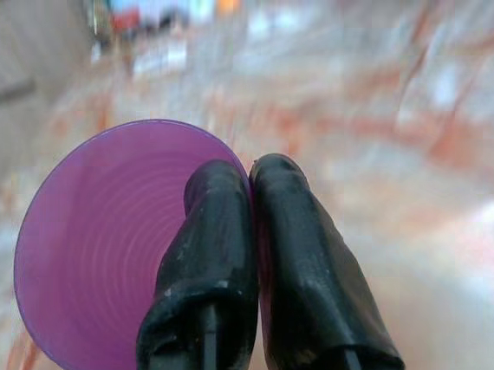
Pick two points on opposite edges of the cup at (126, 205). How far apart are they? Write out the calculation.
Actual size ≈ 7.2 cm
Endpoints: (50, 357), (170, 120)
Size in the image = sqrt((170 - 50)^2 + (357 - 120)^2) = 266 px
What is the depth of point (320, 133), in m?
0.311
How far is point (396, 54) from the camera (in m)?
0.381
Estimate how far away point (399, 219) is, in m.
0.216
